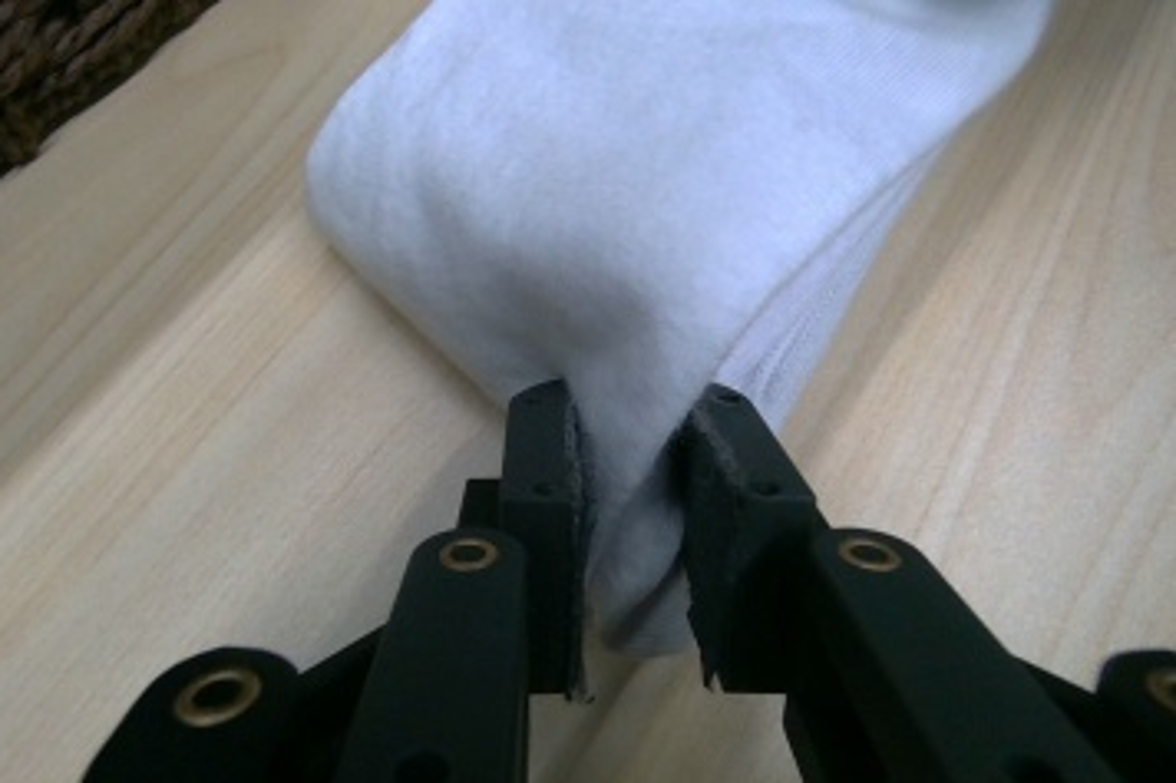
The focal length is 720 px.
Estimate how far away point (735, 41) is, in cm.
10.9
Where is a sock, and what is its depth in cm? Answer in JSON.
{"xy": [602, 199], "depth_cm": 9.3}
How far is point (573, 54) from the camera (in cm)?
9.6
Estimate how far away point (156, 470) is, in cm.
11.8
